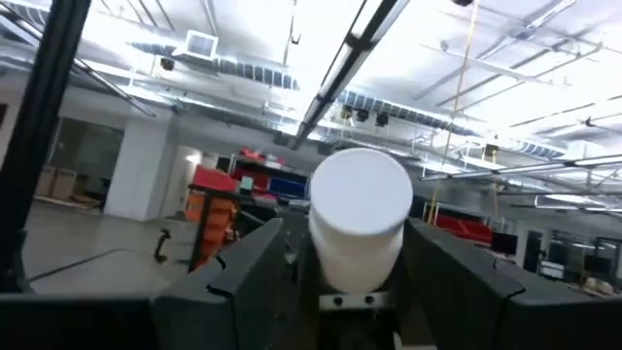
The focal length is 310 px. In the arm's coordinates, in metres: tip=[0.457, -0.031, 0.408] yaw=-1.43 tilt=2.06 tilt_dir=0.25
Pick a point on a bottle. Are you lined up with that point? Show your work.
Bottle: pixel (360, 228)
Spot straight below the gripper: (343, 231)
Gap right in the image: about 0.004 m
Gap up in the image: about -0.006 m
Image right, in the arm's axes = (cos(yaw), sin(yaw)) = (cos(-1.43), sin(-1.43)) = (0.140, -0.990)
Image up, in the arm's axes = (-sin(yaw), cos(yaw)) = (0.990, 0.140)
Move = gap right * image right + gap up * image up = 0.004 * (0.140, -0.990) + (-0.006) * (0.990, 0.140) = (-0.005, -0.005) m
Target = tip + move = (0.457, -0.031) + (-0.005, -0.005) = (0.452, -0.036) m
Length of the move = sqrt((-0.005)^2 + (-0.005)^2) = 0.007 m
Lined up (within 0.02 m)? 0.007 < 0.02, so yes
